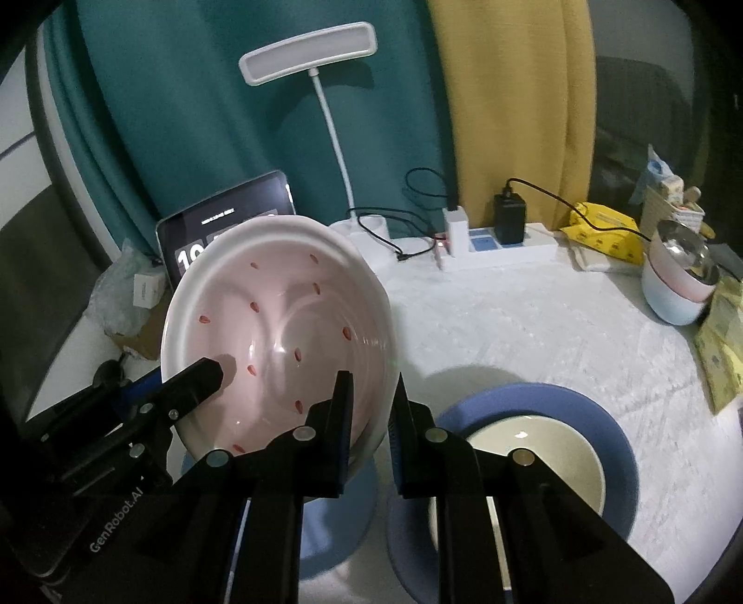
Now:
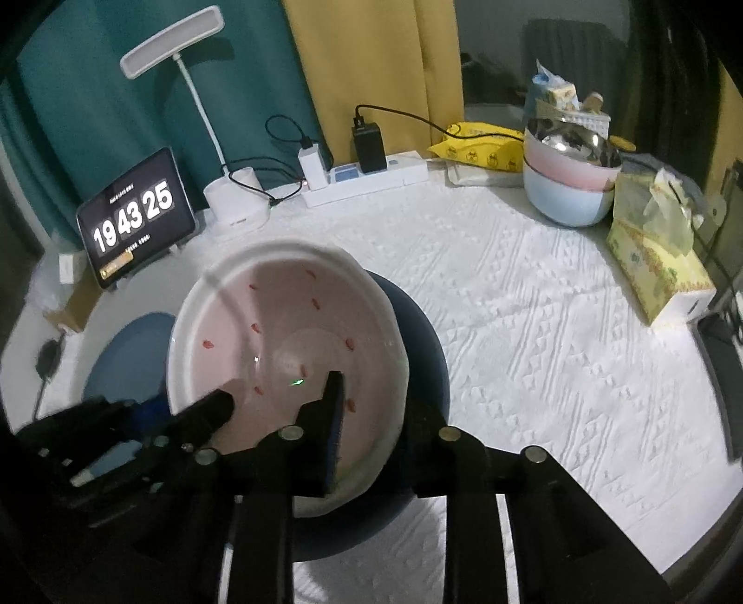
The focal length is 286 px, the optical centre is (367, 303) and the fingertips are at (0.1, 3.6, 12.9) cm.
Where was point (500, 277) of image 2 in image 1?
[626, 375]
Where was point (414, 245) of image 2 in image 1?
[560, 337]
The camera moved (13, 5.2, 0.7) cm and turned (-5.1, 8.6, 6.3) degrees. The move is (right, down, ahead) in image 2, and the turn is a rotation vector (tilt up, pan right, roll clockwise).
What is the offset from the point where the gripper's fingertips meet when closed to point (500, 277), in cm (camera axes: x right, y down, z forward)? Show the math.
In image 1: (626, 375)
Lens distortion: too large to triangulate
Estimated depth: about 24.4 cm
Right of the camera: about 12.4 cm
Down from the camera: about -2.5 cm
From the fingertips = (right, down, depth) - fingertips = (12.4, -2.5, 24.4) - (0.1, 3.6, 12.9) = (12.3, -6.1, 11.5) cm
Between the fingers? no
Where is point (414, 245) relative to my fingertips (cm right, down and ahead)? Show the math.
In image 1: (560, 337)
Lens distortion: too large to triangulate
Estimated depth: about 29.7 cm
Right of the camera: about 5.1 cm
Down from the camera: about -6.2 cm
From the fingertips = (right, down, depth) - fingertips = (5.1, -6.2, 29.7) - (0.1, 3.6, 12.9) = (5.0, -9.8, 16.8) cm
Between the fingers? no
